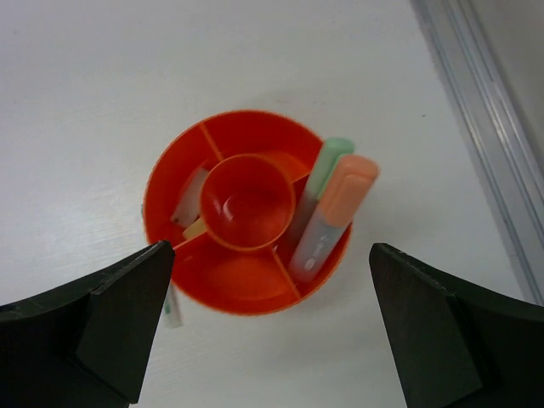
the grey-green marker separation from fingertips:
78 mm
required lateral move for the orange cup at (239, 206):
Left
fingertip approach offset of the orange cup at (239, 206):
108 mm
